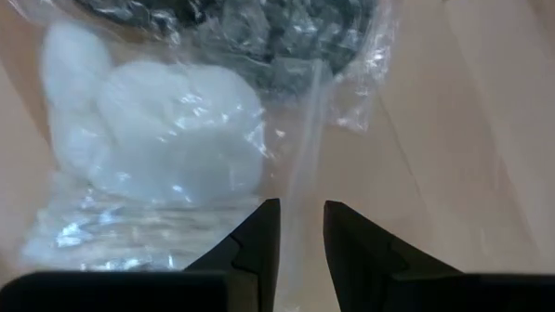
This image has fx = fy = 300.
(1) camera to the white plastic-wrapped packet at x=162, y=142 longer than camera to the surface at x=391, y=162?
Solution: nope
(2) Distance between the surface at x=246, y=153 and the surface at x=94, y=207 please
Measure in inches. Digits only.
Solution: 2.3
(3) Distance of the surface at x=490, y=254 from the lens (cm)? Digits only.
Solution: 14.3
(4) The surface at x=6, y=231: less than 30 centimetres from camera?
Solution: yep
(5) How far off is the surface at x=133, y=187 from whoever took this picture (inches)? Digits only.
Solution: 4.0
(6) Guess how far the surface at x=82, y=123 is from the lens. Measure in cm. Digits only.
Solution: 9.6
